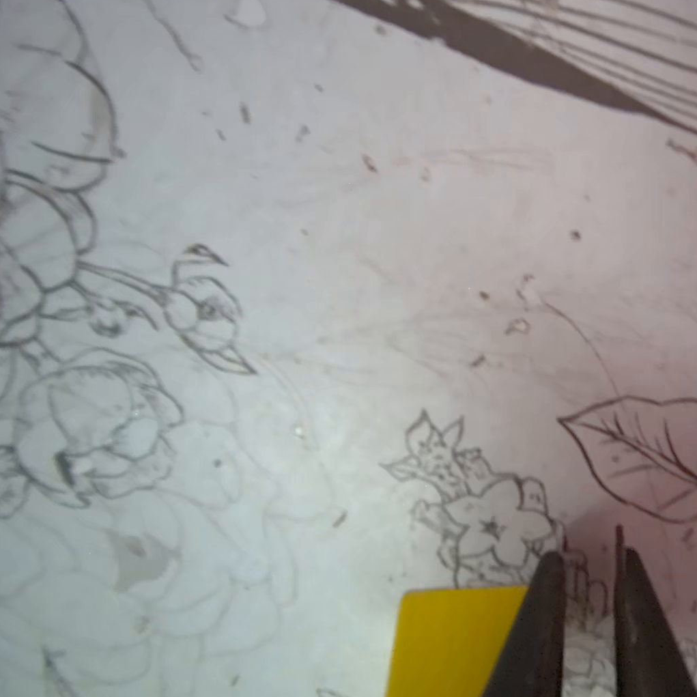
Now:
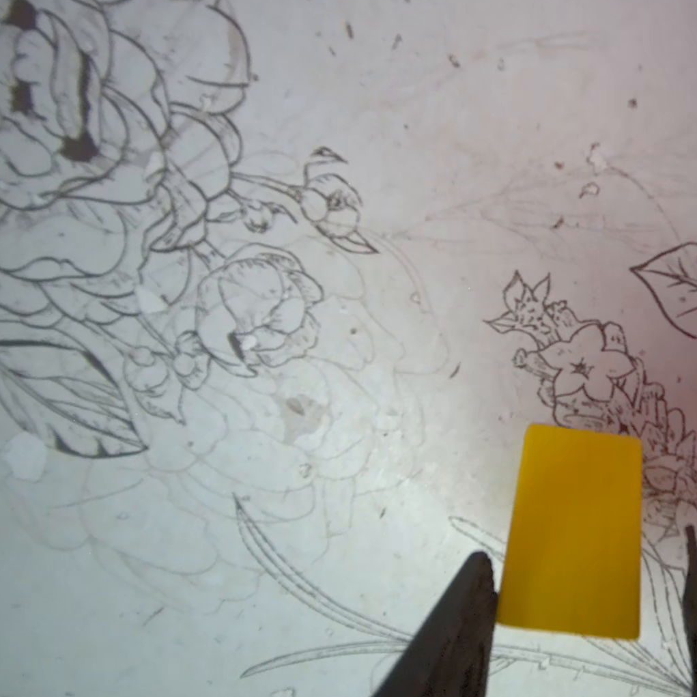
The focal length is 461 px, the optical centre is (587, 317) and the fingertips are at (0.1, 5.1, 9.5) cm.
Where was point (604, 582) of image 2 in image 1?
out of view
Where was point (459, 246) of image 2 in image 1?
[357, 376]
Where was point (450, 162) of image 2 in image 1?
[354, 279]
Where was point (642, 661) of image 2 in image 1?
out of view
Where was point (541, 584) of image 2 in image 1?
out of view
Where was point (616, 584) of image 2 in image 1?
out of view
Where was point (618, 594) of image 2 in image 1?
out of view
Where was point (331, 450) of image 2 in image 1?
[176, 601]
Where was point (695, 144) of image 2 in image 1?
[642, 288]
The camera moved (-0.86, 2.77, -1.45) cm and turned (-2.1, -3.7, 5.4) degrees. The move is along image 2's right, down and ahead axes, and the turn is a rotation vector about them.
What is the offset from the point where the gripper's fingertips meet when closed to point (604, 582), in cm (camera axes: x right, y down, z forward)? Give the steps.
In image 1: out of view, so can't triangulate
Estimated depth ≈ 9.2 cm
Right of the camera ≈ 0.3 cm
Down from the camera ≈ 5.0 cm
Offset = (right, down, depth) - fingertips = (0.3, 5.0, 9.2) - (0.1, 5.1, 9.5) = (0.2, -0.1, -0.3) cm
Between the fingers? yes
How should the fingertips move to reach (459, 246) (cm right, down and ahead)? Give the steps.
In image 1: (357, 376)
Lens distortion: small
Corrected for the turn = (357, 376) rotated by (2.1, 3.7, -5.4) degrees = (399, 377)
Shift in y = 377 - 246 = 131 px
Pixels from centre = 377 - 317 = 60 px
Depth = (focal length · move down - pixels from centre · move ahead) / shift = (461 · 2.77 - 60 · (-1.45)) / 131 = (1276.97 - (-87)) / 131 = 1363.97 / 131 = 10.4 cm
Right of the camera = (x - centre x) · depth / focal length = (459 - 587) · 10.4 / 461 = -2.9 cm
Down from the camera = (y - centre y) · depth / focal length = (246 - 317) · 10.4 / 461 = -1.6 cm
Offset = (right, down, depth) - fingertips = (-2.9, -1.6, 10.4) - (0.1, 5.1, 9.5) = (-3.0, -6.7, 0.9) cm
Between the fingers? no
